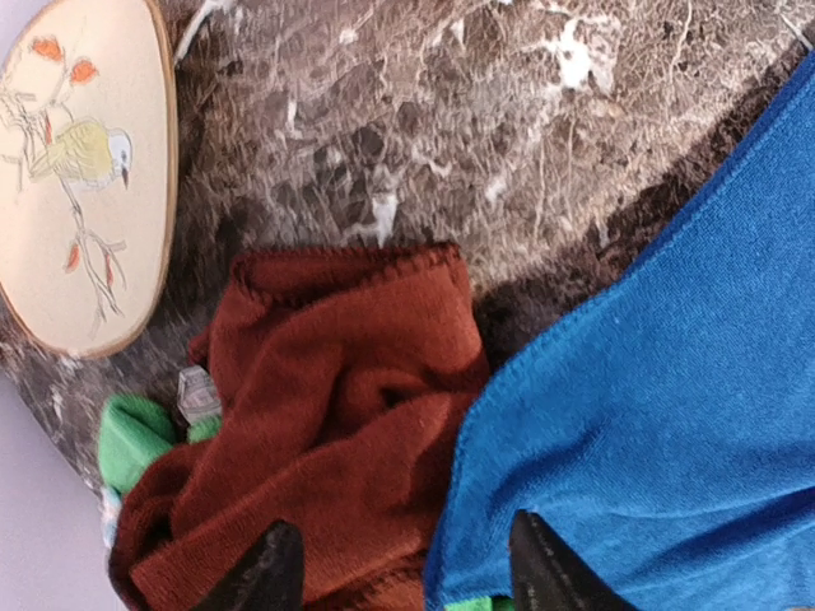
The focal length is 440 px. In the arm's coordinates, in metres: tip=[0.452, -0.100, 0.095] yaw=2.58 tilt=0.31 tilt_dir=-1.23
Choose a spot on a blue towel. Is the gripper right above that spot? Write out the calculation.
Blue towel: pixel (650, 425)
Where the gripper would land: (439, 446)
Gap right in the image ≈ 0.077 m
Gap up in the image ≈ -0.005 m, after correcting for the viewing angle (in raw pixels, the point is above the landing spot)
Image right, in the arm's axes = (cos(yaw), sin(yaw)) = (cos(2.58), sin(2.58)) = (-0.846, 0.533)
Image up, in the arm's axes = (-sin(yaw), cos(yaw)) = (-0.533, -0.846)
Move = gap right × image right + gap up × image up = 0.077 × (-0.846, 0.533) + (-0.005) × (-0.533, -0.846) = (-0.062, 0.045) m
Goal = tip + move = (0.452, -0.100) + (-0.062, 0.045) = (0.390, -0.055) m
Length of the move = √((-0.062)² + 0.045²) = 0.077 m
Lined up (within 0.02 m)? 0.077 ≥ 0.02, so no
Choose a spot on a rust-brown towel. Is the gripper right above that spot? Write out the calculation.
Rust-brown towel: pixel (344, 355)
Where the gripper would land: (439, 446)
Gap right in the image ≈ -0.036 m
Gap up in the image ≈ 0.023 m
Image right, in the arm's axes = (cos(yaw), sin(yaw)) = (cos(2.58), sin(2.58)) = (-0.846, 0.533)
Image up, in the arm's axes = (-sin(yaw), cos(yaw)) = (-0.533, -0.846)
Move = gap right × image right + gap up × image up = -0.036 × (-0.846, 0.533) + 0.023 × (-0.533, -0.846) = (0.018, -0.039) m
Goal = tip + move = (0.452, -0.100) + (0.018, -0.039) = (0.470, -0.139) m
Length of the move = √(0.018² + (-0.039)²) = 0.043 m
Lined up (within 0.02 m)? 0.043 ≥ 0.02, so no
